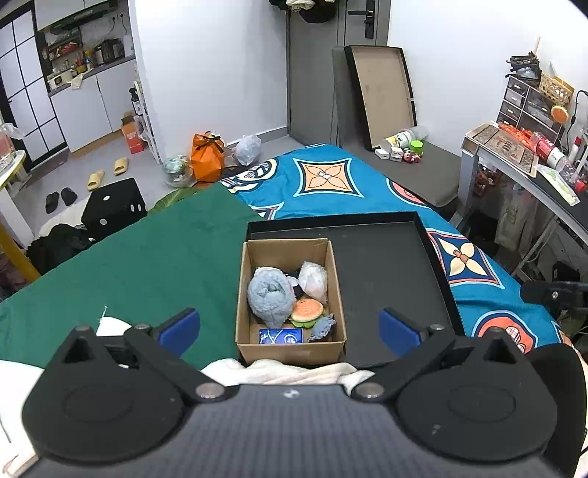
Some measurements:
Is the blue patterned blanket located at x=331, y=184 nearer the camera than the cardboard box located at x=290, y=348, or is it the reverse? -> The cardboard box, it seems.
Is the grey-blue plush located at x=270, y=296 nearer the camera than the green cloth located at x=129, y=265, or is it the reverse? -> The grey-blue plush, it seems.
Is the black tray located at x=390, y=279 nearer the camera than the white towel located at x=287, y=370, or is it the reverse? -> The white towel, it seems.
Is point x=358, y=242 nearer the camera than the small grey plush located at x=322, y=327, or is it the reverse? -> The small grey plush located at x=322, y=327, it seems.
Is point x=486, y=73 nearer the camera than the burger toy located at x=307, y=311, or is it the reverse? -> The burger toy located at x=307, y=311, it seems.
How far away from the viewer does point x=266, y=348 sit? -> 35.5 cm, roughly.
